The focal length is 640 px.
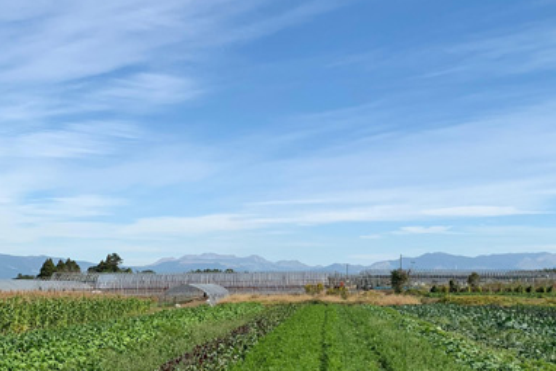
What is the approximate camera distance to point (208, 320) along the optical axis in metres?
35.7

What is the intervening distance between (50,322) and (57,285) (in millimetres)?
33976

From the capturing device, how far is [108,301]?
47.0m

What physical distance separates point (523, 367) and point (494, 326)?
1467 centimetres

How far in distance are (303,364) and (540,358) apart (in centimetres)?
811

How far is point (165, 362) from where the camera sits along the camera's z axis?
18.4m

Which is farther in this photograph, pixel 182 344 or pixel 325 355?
pixel 182 344

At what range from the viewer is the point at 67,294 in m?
51.4

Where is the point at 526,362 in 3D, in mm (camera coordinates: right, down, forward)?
(7013, 5028, 17790)

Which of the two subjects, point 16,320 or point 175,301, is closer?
point 16,320

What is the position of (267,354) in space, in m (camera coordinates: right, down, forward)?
(-0.33, 5.20, 19.70)

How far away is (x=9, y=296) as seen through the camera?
40973 mm

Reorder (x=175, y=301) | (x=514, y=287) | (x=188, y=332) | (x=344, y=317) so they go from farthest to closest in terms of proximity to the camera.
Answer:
(x=514, y=287) → (x=175, y=301) → (x=344, y=317) → (x=188, y=332)

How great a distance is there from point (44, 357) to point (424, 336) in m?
13.7

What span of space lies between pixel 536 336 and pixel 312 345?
383 inches

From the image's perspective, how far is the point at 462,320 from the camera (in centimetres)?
3448

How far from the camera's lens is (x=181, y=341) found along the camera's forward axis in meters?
24.7

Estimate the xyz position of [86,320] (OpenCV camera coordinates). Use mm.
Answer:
(-12082, 8596, 41143)

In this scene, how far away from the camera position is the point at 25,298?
3835 cm

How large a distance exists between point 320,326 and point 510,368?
14235 millimetres

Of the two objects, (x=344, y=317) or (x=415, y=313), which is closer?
(x=344, y=317)

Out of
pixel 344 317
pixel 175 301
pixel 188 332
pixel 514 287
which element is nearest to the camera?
pixel 188 332

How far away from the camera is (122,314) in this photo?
46.5 m
